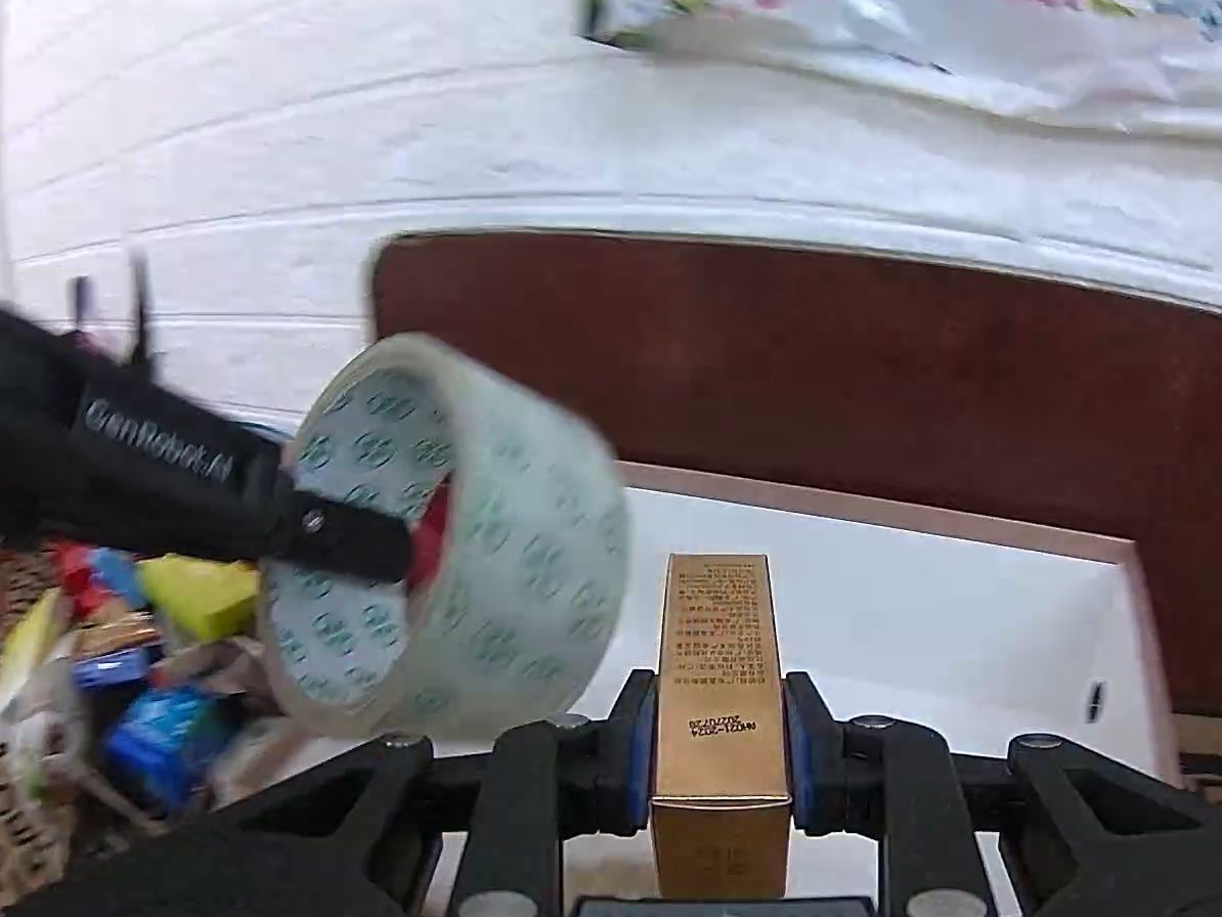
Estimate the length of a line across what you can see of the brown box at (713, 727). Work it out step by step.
Actual size ≈ 1.7 cm
Edge pixels: (657, 727), (782, 727)
Size in pixels = 782 - 657 = 125 px
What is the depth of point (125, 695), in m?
0.331
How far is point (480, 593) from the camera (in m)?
0.143
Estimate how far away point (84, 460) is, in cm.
8.6
